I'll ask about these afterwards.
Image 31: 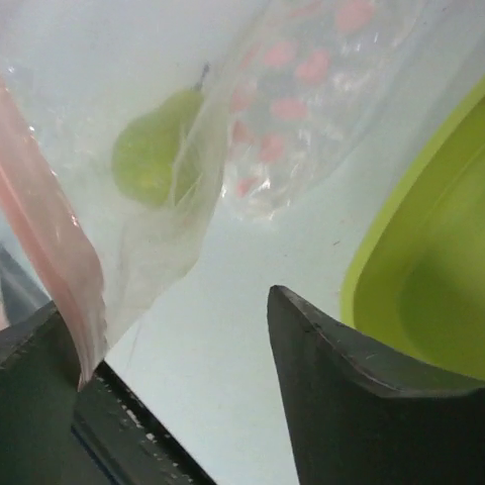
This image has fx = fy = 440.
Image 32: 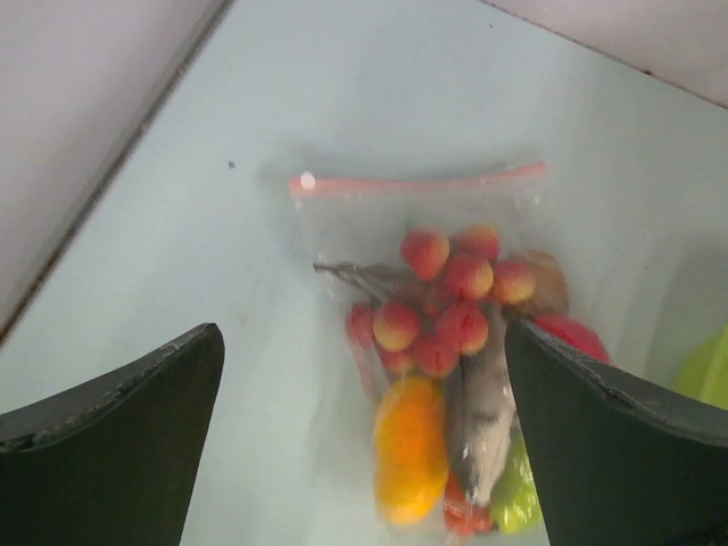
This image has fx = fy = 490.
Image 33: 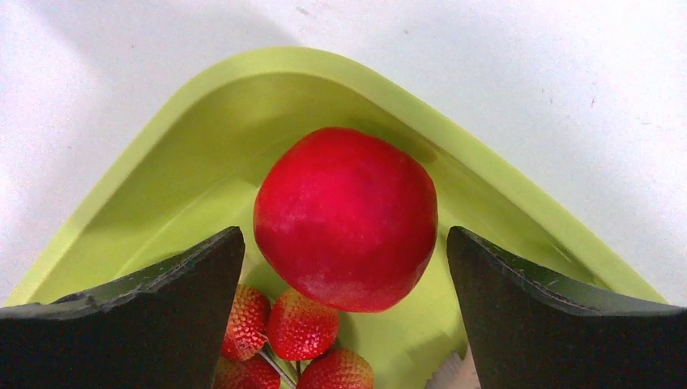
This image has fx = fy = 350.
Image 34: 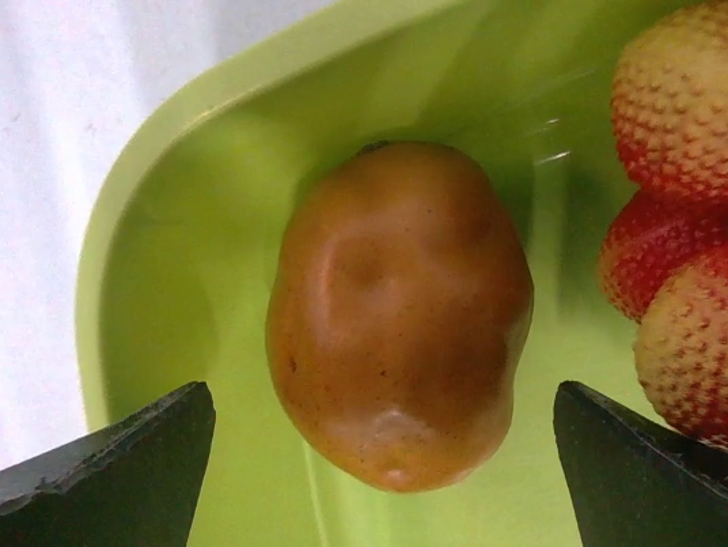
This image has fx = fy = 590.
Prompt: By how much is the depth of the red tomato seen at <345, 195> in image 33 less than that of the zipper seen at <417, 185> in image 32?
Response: 15.0 in

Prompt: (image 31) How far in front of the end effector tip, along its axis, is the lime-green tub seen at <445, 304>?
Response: 3.1 in

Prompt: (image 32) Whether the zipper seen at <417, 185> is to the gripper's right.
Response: yes

